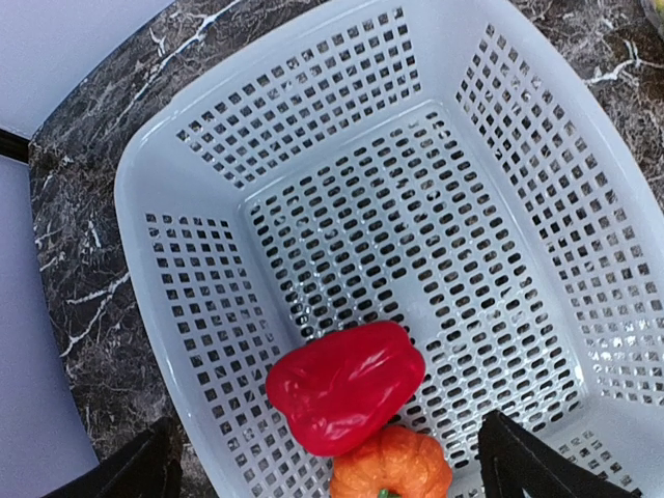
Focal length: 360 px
In the left-right direction, the orange tomato-like fruit @ (x=402, y=462) is displaced from the claw by 4 centimetres right.
Along the gripper's pointing direction, the orange tomato-like fruit @ (x=402, y=462) lies ahead of the fingertips by 5 centimetres.
From where the picture was taken, the red pepper @ (x=339, y=386) is about 18 centimetres away.
The up/down offset of the orange tomato-like fruit @ (x=402, y=462) from the tool axis, in the gripper's own frame, is 10 centimetres down.
